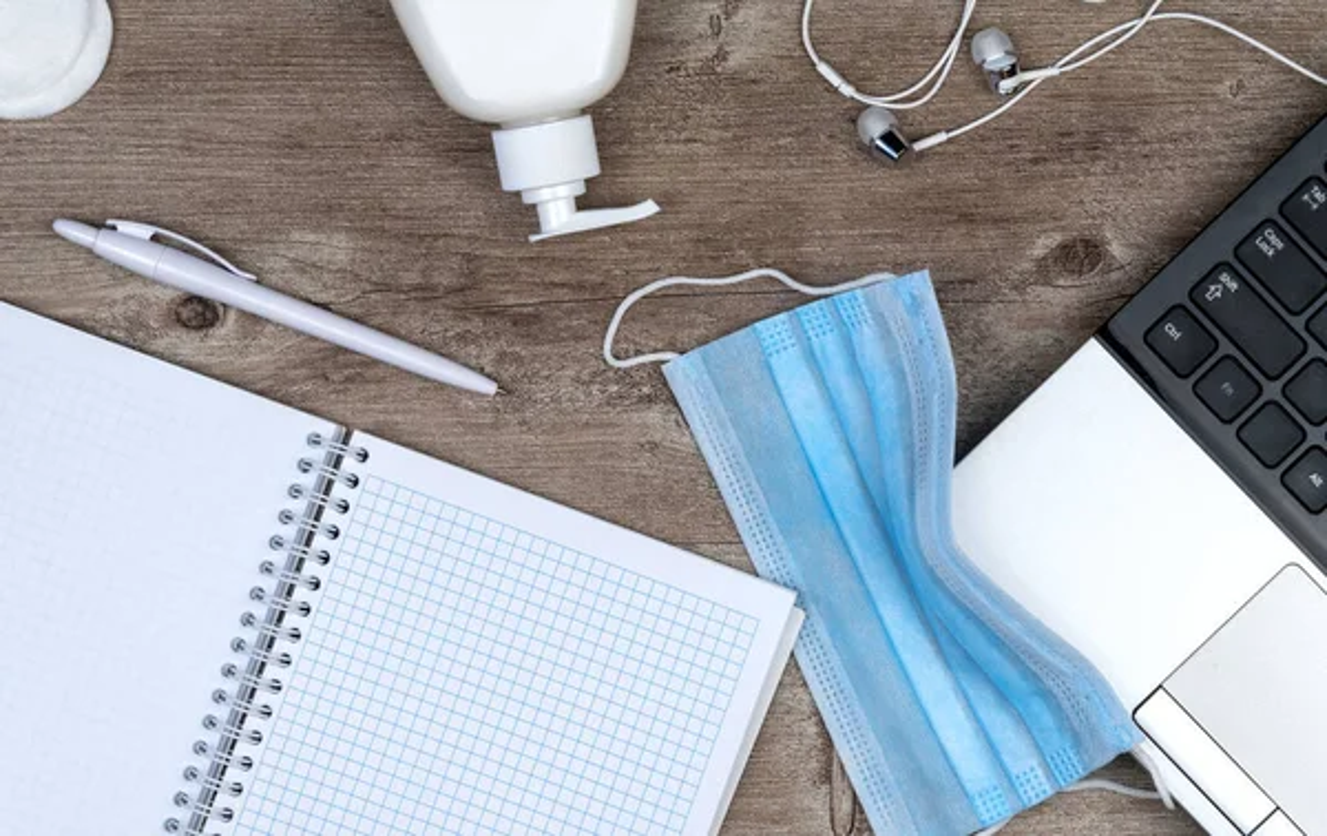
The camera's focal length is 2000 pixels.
Input: How much does the pen clip at (x=178, y=239) measure along its longest side?
Output: Around 4.9 centimeters long.
Input: Which one is physically bigger: the black keyboard key at (x=1248, y=321), or the white ballpoint pen at (x=255, y=297)?
Output: The white ballpoint pen comes out bigger.
Input: How far would I have to move to get from the pen clip at (x=178, y=239) to the white ballpoint pen at (x=255, y=297) in a straight line?
Output: It's about 3.1 centimeters.
